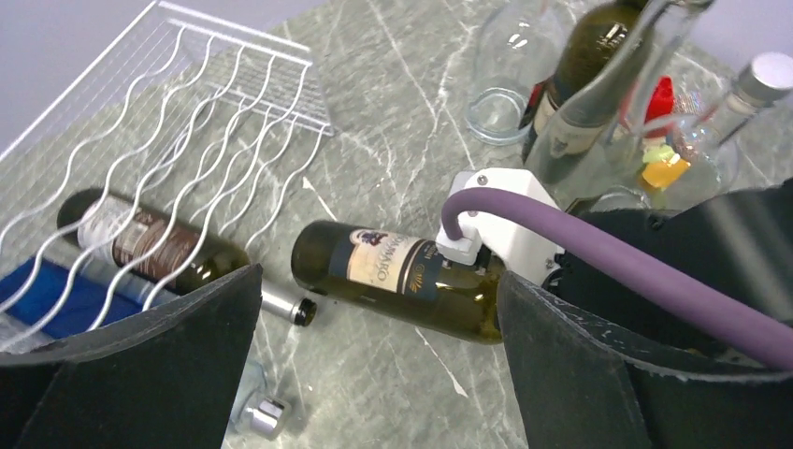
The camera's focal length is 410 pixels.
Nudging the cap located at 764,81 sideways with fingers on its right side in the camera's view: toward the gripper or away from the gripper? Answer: toward the gripper
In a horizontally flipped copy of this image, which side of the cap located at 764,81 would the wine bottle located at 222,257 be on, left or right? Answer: right
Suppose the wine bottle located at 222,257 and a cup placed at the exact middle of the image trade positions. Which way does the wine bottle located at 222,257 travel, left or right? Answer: right
